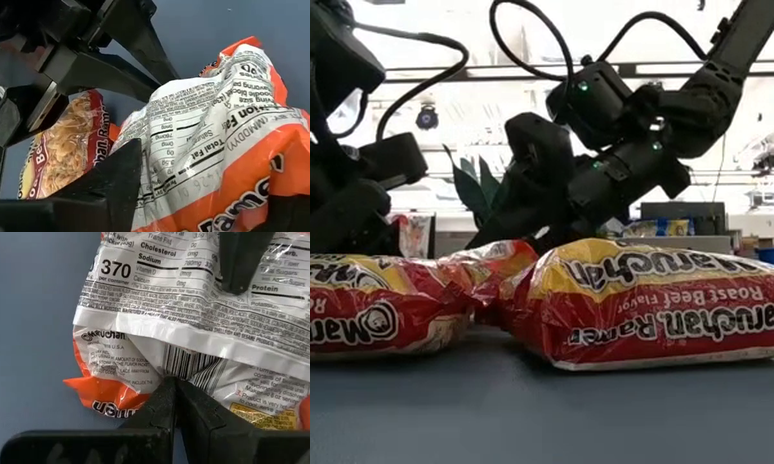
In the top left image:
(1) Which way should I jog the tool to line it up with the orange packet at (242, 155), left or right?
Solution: right
